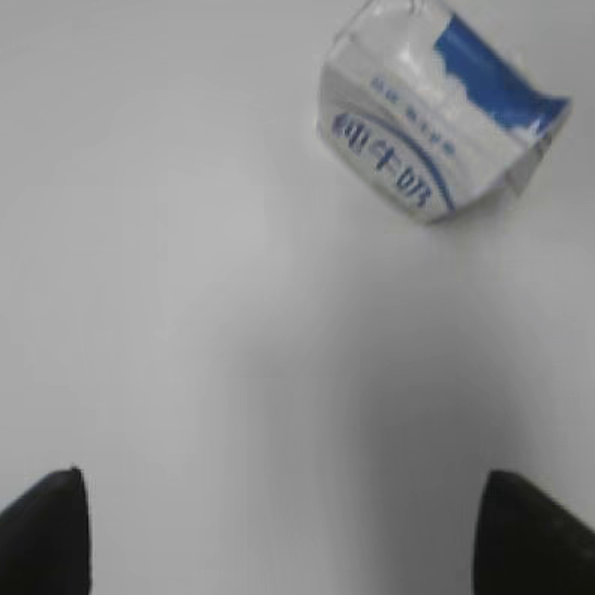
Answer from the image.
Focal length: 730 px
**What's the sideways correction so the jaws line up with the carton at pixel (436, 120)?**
Right: 2 in

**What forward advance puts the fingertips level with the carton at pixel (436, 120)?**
4 in

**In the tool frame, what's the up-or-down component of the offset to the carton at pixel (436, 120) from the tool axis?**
Up: 2 in

